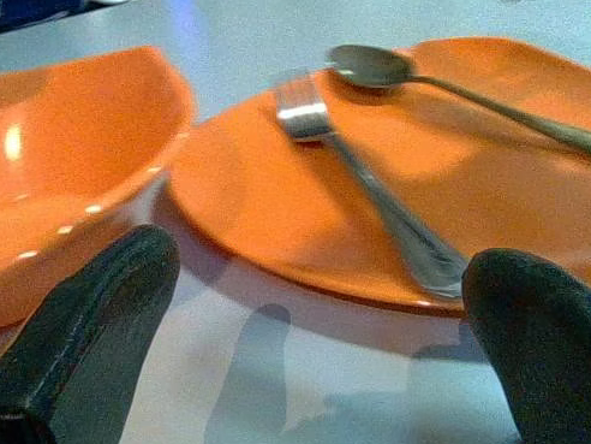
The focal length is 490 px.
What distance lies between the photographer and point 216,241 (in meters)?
0.186

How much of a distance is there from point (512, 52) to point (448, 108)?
0.063 m

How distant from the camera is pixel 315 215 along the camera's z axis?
0.200 metres

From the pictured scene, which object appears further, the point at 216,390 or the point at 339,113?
the point at 339,113

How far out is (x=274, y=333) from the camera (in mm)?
160

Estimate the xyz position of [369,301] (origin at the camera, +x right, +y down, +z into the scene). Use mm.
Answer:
(25, 27, 165)

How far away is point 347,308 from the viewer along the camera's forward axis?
6.49 inches

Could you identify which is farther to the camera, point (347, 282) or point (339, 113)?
point (339, 113)

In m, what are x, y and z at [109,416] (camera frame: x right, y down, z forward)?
(-0.029, 0.030, 0.074)

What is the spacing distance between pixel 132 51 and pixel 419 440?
0.202 m

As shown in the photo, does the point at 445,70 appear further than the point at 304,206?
Yes

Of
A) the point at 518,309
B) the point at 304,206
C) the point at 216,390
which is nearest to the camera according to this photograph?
the point at 518,309

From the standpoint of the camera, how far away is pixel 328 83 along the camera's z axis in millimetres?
301

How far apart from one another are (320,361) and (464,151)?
5.32 inches

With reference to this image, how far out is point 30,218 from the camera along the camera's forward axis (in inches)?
9.08

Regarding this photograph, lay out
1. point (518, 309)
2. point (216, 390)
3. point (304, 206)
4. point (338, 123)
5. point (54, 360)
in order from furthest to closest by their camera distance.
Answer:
point (338, 123), point (304, 206), point (216, 390), point (518, 309), point (54, 360)

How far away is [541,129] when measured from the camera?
234 mm

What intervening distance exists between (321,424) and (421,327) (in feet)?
0.148

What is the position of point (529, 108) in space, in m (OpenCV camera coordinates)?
(0.121, -0.058, 0.255)

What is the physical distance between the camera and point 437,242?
0.544 ft

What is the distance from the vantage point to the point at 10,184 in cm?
24.0

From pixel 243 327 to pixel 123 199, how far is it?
0.058m

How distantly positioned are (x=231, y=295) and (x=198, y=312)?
13 millimetres
